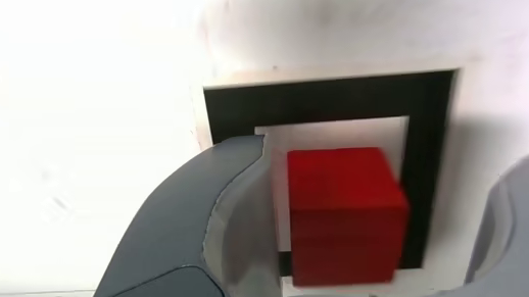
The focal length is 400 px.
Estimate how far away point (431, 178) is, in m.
0.174
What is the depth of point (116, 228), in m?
0.192
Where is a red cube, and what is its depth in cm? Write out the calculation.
Location: (348, 208)
Edge pixels: (291, 219), (408, 213)
Size in the image = √((408 - 291)² + (219 - 213)²) = 117 px
Physical size ≈ 4.0 cm
Depth = focal length × physical size / size in the image = 400 × 4.0 / 117 = 13.7 cm
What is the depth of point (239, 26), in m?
0.140
